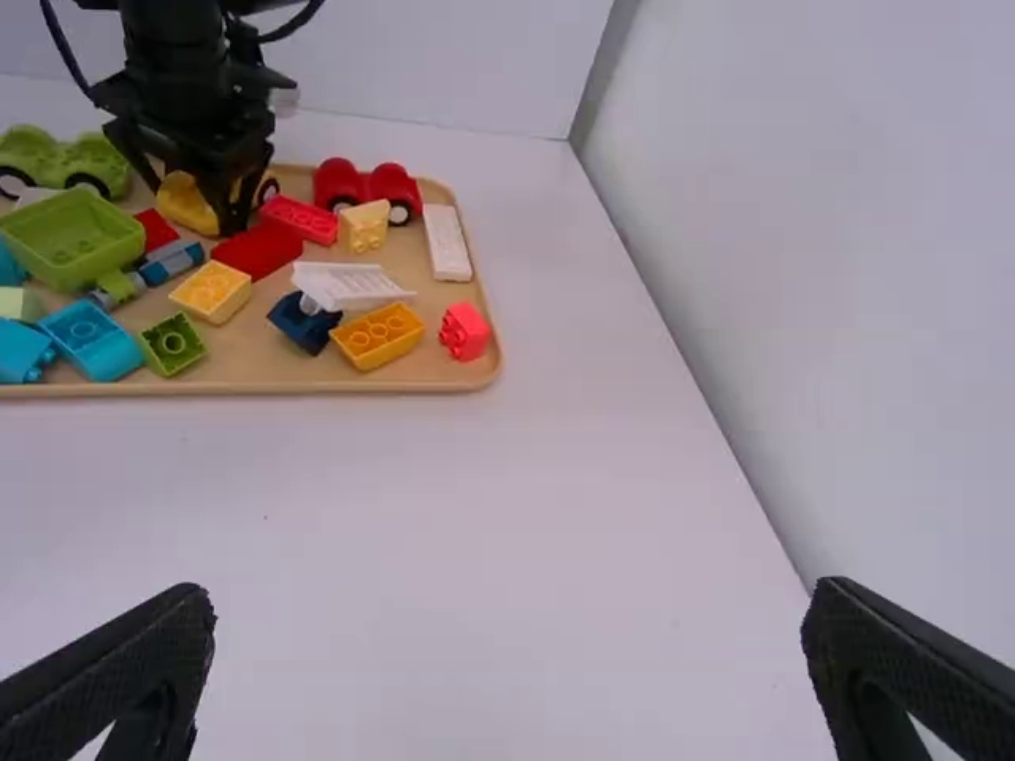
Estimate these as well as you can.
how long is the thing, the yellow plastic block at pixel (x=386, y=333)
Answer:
roughly 63 millimeters
